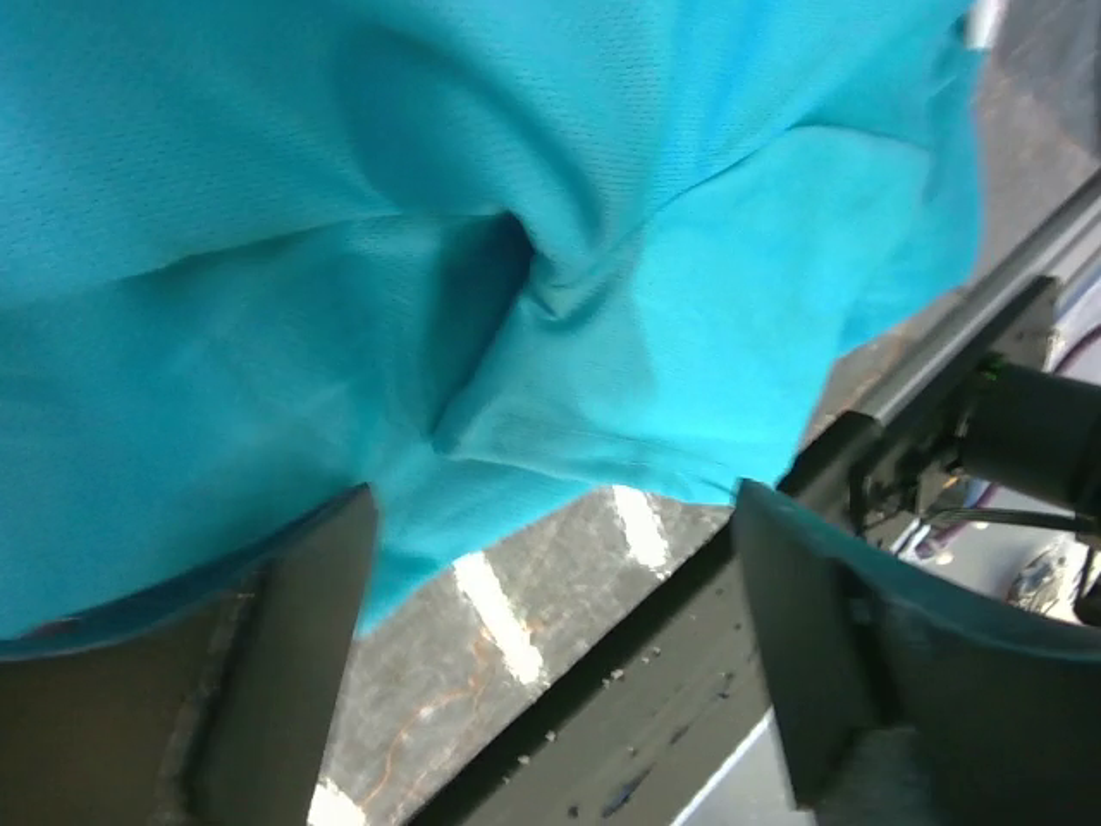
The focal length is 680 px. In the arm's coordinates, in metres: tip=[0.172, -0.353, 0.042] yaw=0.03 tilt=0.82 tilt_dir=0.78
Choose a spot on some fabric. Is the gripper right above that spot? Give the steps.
Fabric: pixel (484, 258)
Spot straight below the gripper: (502, 470)
Offset right in the image ≈ -0.002 m
Offset up in the image ≈ 0.051 m
Image right, in the arm's axes = (cos(yaw), sin(yaw)) = (cos(0.03), sin(0.03)) = (1.000, 0.030)
Image up, in the arm's axes = (-sin(yaw), cos(yaw)) = (-0.030, 1.000)
Move = offset right × image right + offset up × image up = -0.002 × (1.000, 0.030) + 0.051 × (-0.030, 1.000) = (-0.004, 0.051) m
Target = tip + move = (0.172, -0.353) + (-0.004, 0.051) = (0.168, -0.302) m
Distance to move = √((-0.004)² + 0.051²) = 0.051 m
Lined up (within 0.02 m)? 0.051 ≥ 0.02, so no
